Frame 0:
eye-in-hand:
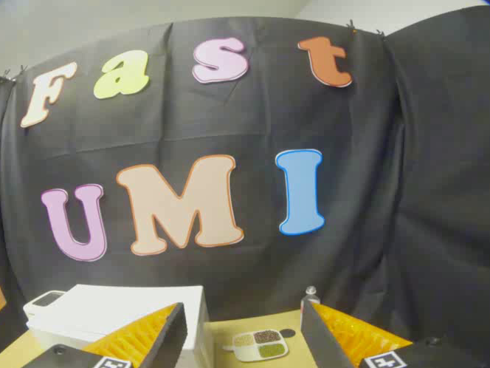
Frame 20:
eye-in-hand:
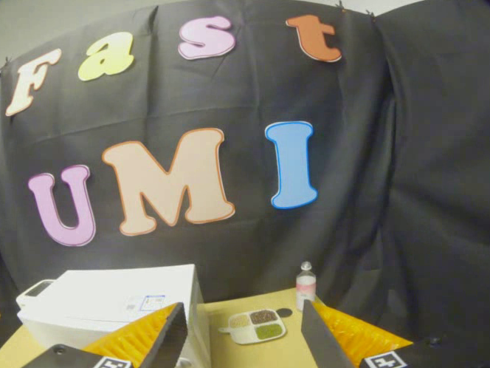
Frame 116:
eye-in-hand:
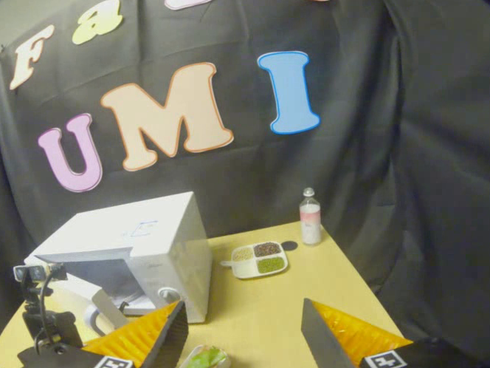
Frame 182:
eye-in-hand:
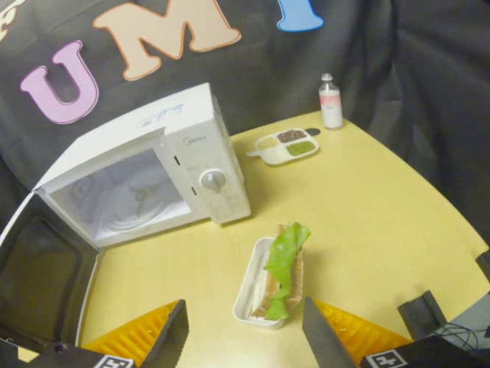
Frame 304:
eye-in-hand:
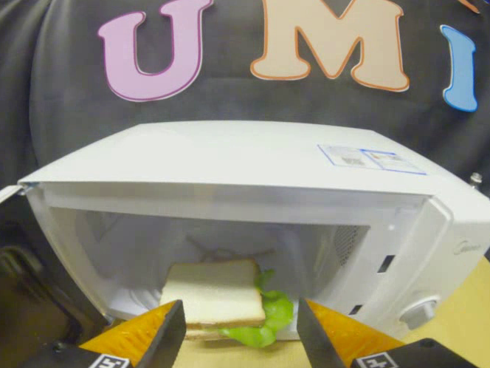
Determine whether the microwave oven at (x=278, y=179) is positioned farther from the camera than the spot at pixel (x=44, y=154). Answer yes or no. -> No
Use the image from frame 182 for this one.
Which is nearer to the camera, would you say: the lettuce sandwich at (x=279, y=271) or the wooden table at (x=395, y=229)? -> lettuce sandwich
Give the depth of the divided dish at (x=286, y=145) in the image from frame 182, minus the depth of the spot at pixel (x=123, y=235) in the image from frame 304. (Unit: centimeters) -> 32.5
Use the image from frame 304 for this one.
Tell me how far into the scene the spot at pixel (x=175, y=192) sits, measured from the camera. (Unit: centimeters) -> 13.9
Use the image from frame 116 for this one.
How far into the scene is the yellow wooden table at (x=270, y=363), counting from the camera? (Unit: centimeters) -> 30.9
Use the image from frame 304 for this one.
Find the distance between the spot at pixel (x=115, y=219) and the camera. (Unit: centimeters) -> 30.1
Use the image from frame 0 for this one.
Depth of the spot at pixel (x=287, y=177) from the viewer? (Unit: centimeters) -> 73.2
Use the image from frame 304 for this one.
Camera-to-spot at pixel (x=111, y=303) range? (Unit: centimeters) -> 22.8
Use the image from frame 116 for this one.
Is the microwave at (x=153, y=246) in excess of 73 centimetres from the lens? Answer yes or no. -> No
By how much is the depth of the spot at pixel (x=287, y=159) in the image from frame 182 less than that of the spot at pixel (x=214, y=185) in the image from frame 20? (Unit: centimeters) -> 10.6
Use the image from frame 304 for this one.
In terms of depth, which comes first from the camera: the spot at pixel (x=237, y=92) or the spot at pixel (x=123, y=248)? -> spot at pixel (x=123, y=248)
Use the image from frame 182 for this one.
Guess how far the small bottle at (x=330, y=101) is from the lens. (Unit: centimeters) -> 58.9
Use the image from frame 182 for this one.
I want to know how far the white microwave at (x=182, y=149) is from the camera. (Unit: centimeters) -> 34.6
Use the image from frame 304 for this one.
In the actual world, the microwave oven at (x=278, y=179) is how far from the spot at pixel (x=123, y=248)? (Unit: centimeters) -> 27.4
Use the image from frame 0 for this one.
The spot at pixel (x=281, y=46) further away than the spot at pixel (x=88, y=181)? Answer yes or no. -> Yes
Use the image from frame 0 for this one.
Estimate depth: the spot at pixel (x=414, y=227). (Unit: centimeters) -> 68.4
